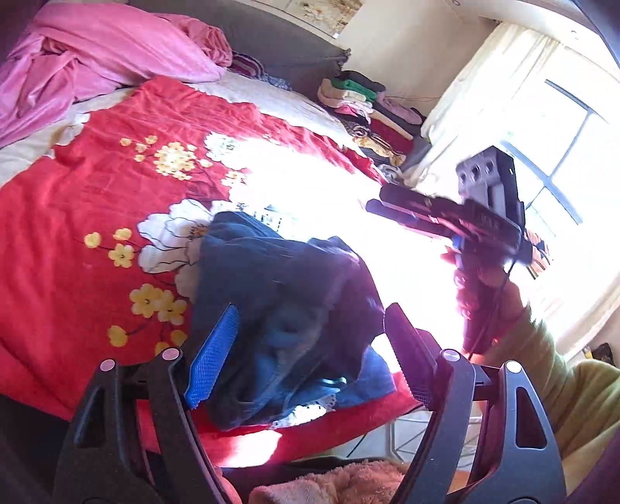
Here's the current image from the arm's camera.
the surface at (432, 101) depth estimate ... 185.1 cm
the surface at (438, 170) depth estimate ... 160.6 cm
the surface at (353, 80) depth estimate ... 158.9 cm
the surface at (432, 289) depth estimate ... 41.7 cm
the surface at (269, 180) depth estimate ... 36.5 cm
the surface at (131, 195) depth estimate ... 20.3 cm
